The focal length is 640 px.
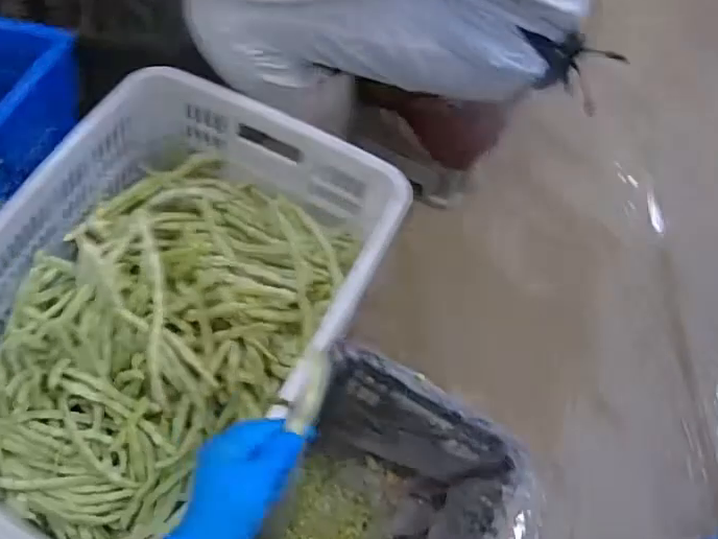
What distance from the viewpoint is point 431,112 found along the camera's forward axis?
916mm

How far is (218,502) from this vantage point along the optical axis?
0.400 m

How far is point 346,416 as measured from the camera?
2.618 ft

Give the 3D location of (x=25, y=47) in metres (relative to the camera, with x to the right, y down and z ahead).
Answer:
(-0.390, -0.299, 0.693)

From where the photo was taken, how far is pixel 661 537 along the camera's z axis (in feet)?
2.834

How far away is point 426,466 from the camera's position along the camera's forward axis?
0.781 m

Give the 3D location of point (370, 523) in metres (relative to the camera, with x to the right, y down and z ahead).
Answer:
(0.022, 0.327, 0.794)

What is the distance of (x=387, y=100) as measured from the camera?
0.954 m

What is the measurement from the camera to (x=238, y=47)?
0.716m

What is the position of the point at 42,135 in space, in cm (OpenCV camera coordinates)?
(-36.1, -17.5, 68.7)

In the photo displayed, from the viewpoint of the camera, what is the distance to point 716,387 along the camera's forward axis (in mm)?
965

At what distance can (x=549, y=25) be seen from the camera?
31.19 inches
